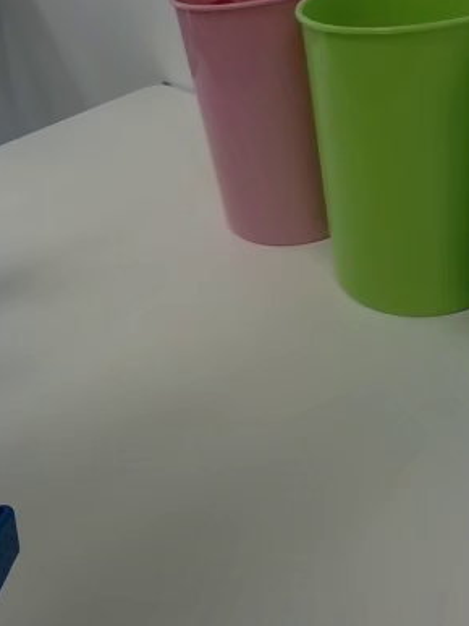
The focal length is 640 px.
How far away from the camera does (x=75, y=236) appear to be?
0.72 m

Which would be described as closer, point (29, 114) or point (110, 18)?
point (110, 18)

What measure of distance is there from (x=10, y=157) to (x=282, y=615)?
818 millimetres

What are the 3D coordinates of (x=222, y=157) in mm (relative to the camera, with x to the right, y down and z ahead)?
(-11, -144, 598)

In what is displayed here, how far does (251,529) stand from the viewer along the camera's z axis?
379 mm

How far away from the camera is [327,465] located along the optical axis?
406mm

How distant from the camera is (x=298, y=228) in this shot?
60.8 cm

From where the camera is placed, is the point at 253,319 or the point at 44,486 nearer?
the point at 44,486

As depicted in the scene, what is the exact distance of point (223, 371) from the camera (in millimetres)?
497

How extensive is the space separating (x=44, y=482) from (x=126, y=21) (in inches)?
35.39

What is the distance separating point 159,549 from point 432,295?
274mm

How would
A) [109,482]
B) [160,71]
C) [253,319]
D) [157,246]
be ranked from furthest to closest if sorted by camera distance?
[160,71] → [157,246] → [253,319] → [109,482]

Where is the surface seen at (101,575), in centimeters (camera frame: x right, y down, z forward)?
(-8.0, 15.6, 37.4)

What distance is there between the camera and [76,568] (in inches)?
14.97

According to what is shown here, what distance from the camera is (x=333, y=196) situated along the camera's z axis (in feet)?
1.62

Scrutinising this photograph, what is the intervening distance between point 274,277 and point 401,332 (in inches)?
5.49

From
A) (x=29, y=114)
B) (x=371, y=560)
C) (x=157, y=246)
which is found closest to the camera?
(x=371, y=560)

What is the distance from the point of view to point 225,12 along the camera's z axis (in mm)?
490

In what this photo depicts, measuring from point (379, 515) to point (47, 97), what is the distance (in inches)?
61.17

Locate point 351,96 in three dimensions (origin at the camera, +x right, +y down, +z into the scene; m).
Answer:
(0.076, -0.140, 0.414)

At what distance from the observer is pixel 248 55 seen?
1.669ft

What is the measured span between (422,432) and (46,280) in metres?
0.41

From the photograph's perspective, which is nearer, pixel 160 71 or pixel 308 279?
pixel 308 279
